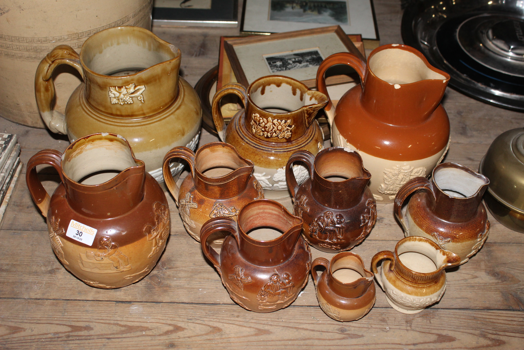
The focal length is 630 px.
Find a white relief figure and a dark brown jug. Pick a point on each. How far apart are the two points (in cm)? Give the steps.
White relief figure: at (126, 93), depth ~ 83.6 cm
Dark brown jug: at (102, 210), depth ~ 76.7 cm
Gap in the image plane ~ 15.1 cm
Depth gap = 83.6 - 76.7 = 6.9 cm
Distance = sqrt(gap in the image plane**2 + depth gap**2) = sqrt(15.1**2 + 6.9**2) = 16.6 cm
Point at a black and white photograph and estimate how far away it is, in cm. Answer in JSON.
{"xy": [293, 60], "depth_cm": 113.1}
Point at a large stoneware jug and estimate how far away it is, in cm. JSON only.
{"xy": [124, 94], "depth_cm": 83.7}
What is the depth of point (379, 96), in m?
0.873
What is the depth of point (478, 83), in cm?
117.2
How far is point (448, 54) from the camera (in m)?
1.219
